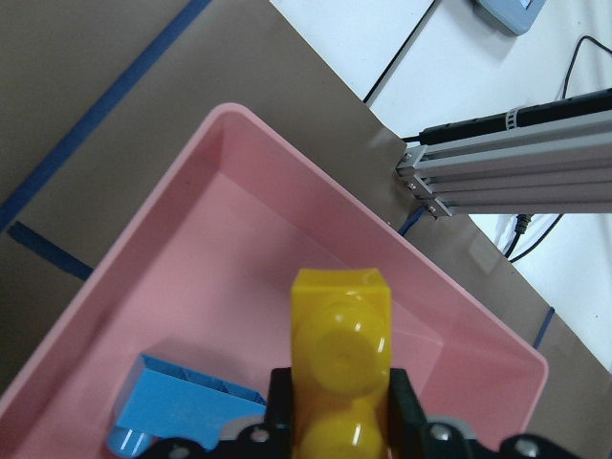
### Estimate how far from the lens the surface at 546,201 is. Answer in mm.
312

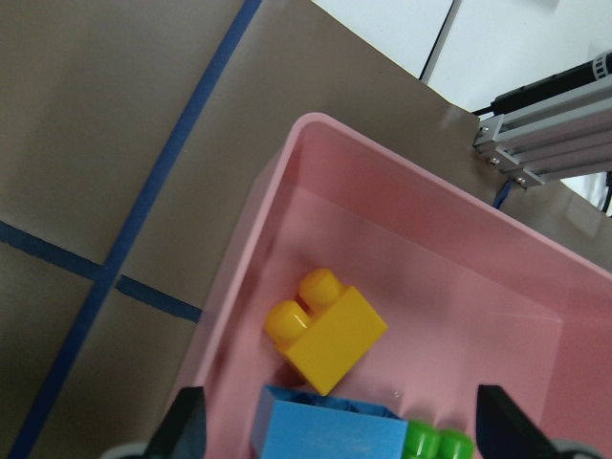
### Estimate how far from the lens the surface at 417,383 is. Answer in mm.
340

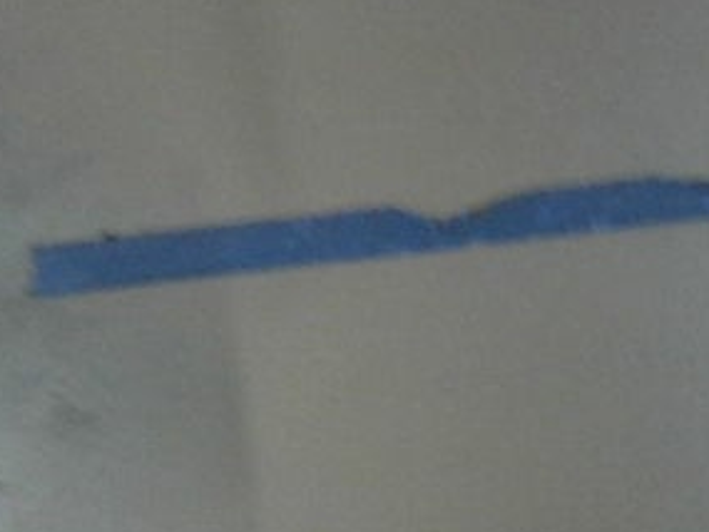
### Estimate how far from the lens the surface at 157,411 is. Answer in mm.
243

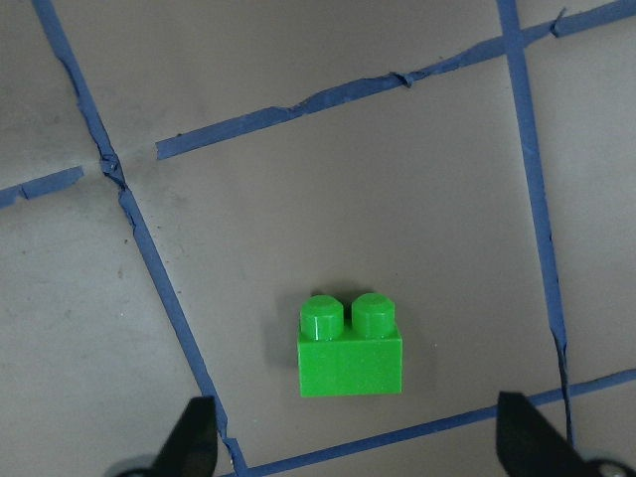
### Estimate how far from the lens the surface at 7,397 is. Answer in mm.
316

